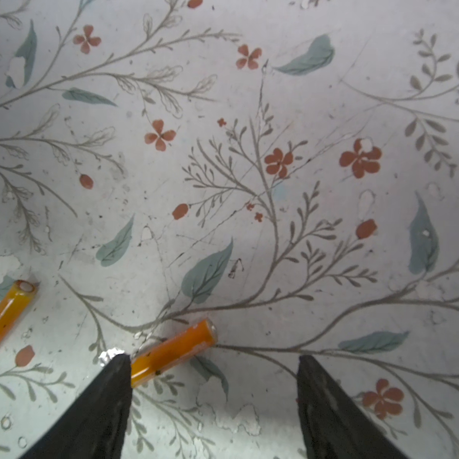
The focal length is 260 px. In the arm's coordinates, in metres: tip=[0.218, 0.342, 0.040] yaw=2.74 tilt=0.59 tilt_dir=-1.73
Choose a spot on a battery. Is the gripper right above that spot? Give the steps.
Battery: pixel (177, 349)
Spot straight below the gripper: (219, 348)
Offset right in the image ≈ -0.016 m
Offset up in the image ≈ 0.002 m
Image right, in the arm's axes = (cos(yaw), sin(yaw)) = (cos(2.74), sin(2.74)) = (-0.920, 0.391)
Image up, in the arm's axes = (-sin(yaw), cos(yaw)) = (-0.391, -0.920)
Move = offset right × image right + offset up × image up = -0.016 × (-0.920, 0.391) + 0.002 × (-0.391, -0.920) = (0.014, -0.008) m
New position = tip + move = (0.218, 0.342) + (0.014, -0.008) = (0.232, 0.334) m
Distance to move = √(0.014² + (-0.008)²) = 0.016 m
Lined up (within 0.02 m)? 0.016 < 0.02, so yes
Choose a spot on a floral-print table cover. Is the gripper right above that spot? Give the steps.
Floral-print table cover: pixel (302, 171)
Spot straight below the gripper: (219, 348)
Offset right in the image ≈ 0.039 m
Offset up in the image ≈ 0.074 m
Image right, in the arm's axes = (cos(yaw), sin(yaw)) = (cos(2.74), sin(2.74)) = (-0.920, 0.391)
Image up, in the arm's axes = (-sin(yaw), cos(yaw)) = (-0.391, -0.920)
Move = offset right × image right + offset up × image up = 0.039 × (-0.920, 0.391) + 0.074 × (-0.391, -0.920) = (-0.065, -0.053) m
New position = tip + move = (0.218, 0.342) + (-0.065, -0.053) = (0.153, 0.289) m
Distance to move = √((-0.065)² + (-0.053)²) = 0.084 m
Lined up (within 0.02 m)? 0.084 ≥ 0.02, so no
